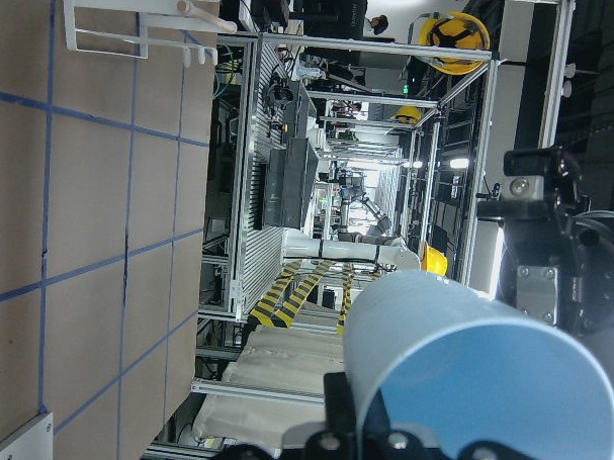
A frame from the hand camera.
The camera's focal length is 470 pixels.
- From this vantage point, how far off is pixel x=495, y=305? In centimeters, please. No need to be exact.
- approximately 14 cm
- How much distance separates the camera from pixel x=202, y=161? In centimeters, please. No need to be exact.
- approximately 130 cm
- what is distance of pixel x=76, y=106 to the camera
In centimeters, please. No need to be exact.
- approximately 69 cm
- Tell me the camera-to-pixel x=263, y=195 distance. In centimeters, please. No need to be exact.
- approximately 215 cm
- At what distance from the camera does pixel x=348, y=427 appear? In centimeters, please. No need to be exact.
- approximately 12 cm
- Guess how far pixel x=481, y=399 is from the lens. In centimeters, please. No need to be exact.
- approximately 18 cm
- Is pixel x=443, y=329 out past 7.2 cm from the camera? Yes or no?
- yes
